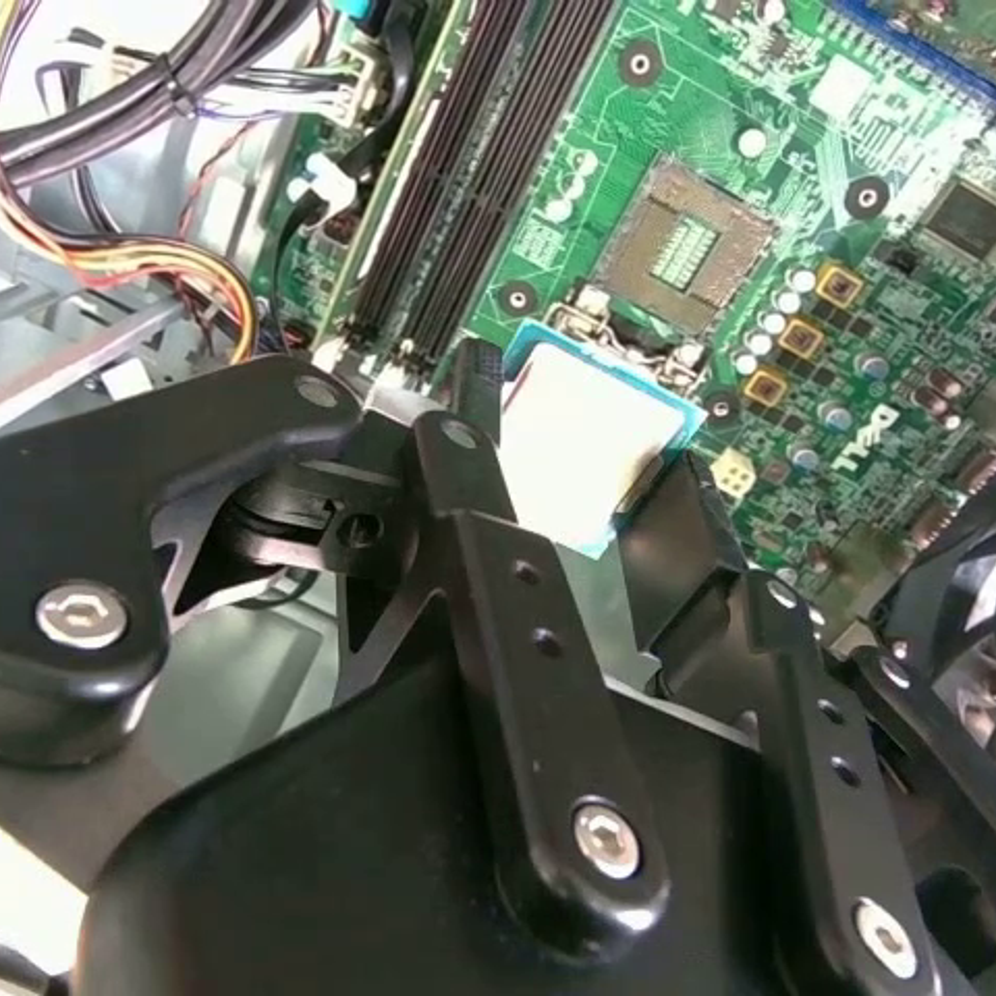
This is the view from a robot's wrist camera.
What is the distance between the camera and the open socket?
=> About 24.6 cm.
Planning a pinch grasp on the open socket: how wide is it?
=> About 4.1 cm.
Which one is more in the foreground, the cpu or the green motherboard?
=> The cpu.
